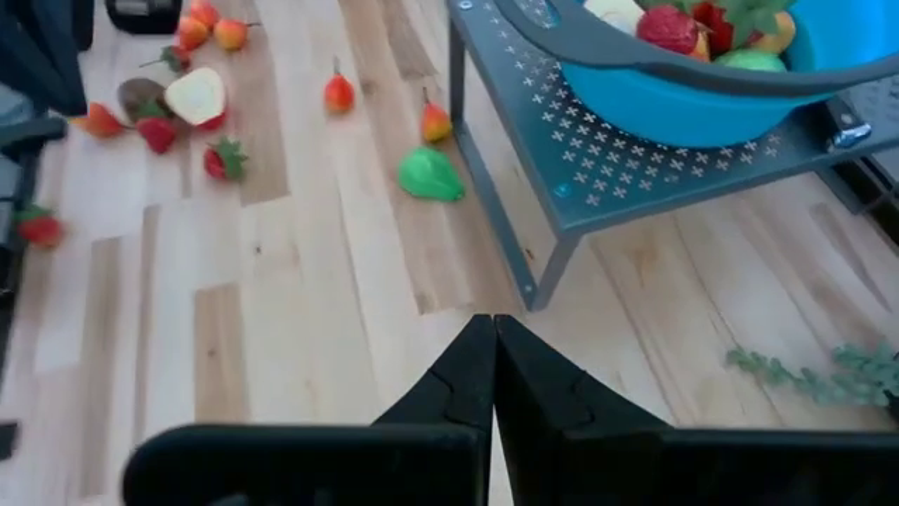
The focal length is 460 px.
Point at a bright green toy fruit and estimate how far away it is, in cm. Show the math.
Position in the image: (429, 177)
Opposite edges: (399, 169), (459, 177)
Apparent size = √((459 − 399)² + (177 − 169)²) = 61 px
Actual size ≈ 5.4 cm
Depth = focal length × actual size / apparent size = 460 × 5.4 / 61 = 40.7 cm
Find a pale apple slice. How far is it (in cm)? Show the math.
Position in the image: (194, 93)
Opposite edges: (185, 74), (212, 128)
Apparent size = √((212 − 185)² + (128 − 74)²) = 60 px
Actual size ≈ 6.0 cm
Depth = focal length × actual size / apparent size = 460 × 6.0 / 60 = 46.0 cm
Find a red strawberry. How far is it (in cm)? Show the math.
Position in the image: (222, 156)
Opposite edges: (225, 138), (225, 179)
Apparent size = 179 − 138 = 41 px
Actual size ≈ 3.7 cm
Depth = focal length × actual size / apparent size = 460 × 3.7 / 41 = 41.5 cm
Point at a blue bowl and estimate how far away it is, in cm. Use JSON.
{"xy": [684, 117], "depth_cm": 22.1}
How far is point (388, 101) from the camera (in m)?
0.47
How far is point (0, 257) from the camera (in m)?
0.37
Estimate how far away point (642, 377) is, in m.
0.34
